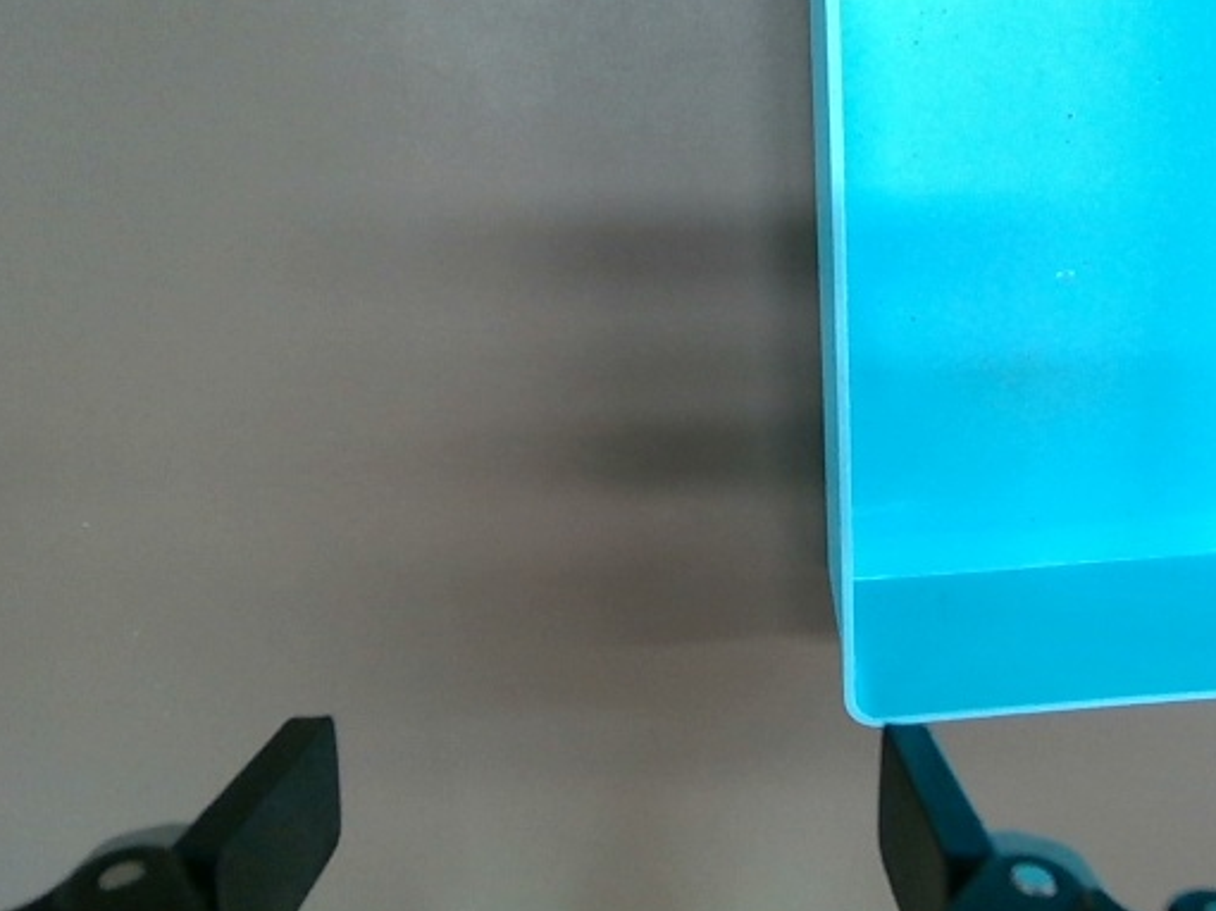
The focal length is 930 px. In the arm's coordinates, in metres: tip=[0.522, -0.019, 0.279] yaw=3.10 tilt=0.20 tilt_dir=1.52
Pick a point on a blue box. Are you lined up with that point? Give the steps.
Blue box: pixel (1126, 72)
Where the gripper would land: (649, 353)
Error right in the picture ≈ 0.205 m
Error up in the picture ≈ 0.123 m
Picture right, in the arm's axes = (cos(yaw), sin(yaw)) = (cos(3.10), sin(3.10)) = (-0.999, 0.042)
Picture up, in the arm's axes = (-sin(yaw), cos(yaw)) = (-0.042, -0.999)
Move = error right × picture right + error up × picture up = 0.205 × (-0.999, 0.042) + 0.123 × (-0.042, -0.999) = (-0.210, -0.114) m
Goal = tip + move = (0.522, -0.019) + (-0.210, -0.114) = (0.312, -0.133) m
Length of the move = √((-0.210)² + (-0.114)²) = 0.239 m
Lined up (within 0.02 m)? 0.239 ≥ 0.02, so no
